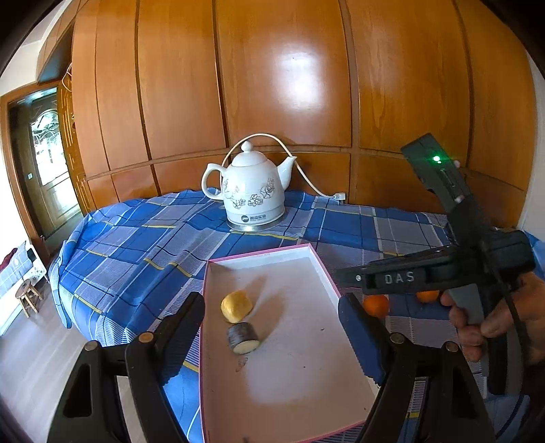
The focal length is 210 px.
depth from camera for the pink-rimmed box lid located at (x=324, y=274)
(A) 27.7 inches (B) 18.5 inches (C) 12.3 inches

C

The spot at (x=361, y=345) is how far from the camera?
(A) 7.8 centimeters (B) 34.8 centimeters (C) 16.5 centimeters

A

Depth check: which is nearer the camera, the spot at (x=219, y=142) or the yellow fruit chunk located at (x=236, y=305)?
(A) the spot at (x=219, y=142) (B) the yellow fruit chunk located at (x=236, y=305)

B

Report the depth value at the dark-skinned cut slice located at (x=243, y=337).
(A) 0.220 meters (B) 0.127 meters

A

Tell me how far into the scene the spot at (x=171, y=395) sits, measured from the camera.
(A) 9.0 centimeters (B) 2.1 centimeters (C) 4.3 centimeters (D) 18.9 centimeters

D

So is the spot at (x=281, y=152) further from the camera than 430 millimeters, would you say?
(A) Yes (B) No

A

